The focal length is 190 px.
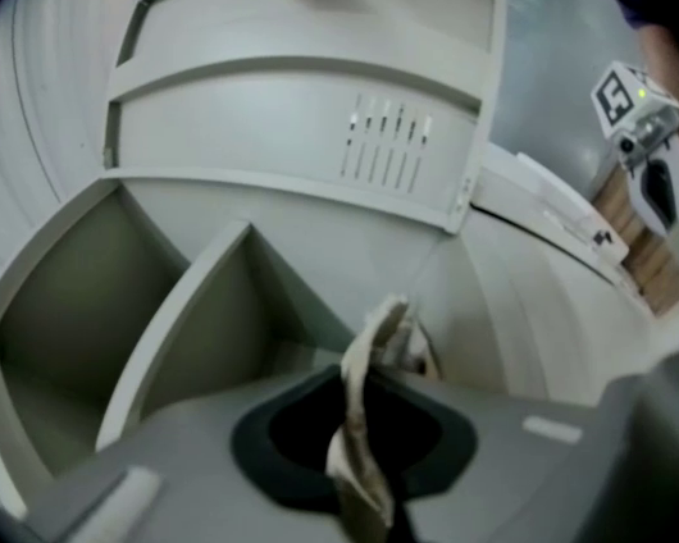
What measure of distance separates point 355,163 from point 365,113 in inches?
1.51

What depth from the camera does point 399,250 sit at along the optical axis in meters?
0.190

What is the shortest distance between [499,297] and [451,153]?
0.110m

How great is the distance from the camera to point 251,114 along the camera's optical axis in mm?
124

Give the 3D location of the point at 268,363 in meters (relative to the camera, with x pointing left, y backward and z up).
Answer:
(0.152, -0.379, -0.196)

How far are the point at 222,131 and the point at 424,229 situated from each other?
7.92 inches

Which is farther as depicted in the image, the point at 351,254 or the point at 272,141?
the point at 351,254

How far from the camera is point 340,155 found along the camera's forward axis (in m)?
0.135

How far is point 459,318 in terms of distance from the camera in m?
0.116

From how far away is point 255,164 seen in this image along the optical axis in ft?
0.474

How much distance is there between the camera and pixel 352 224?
0.177 meters

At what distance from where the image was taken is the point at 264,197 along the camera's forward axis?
0.171m

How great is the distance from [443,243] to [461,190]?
0.169 feet

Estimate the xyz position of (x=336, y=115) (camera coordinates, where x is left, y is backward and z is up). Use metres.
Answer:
(0.003, -0.120, 0.115)

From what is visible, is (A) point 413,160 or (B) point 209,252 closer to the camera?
(A) point 413,160

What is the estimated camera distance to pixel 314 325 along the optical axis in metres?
0.349

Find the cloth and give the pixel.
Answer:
[383,334]

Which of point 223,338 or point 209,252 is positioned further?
point 223,338
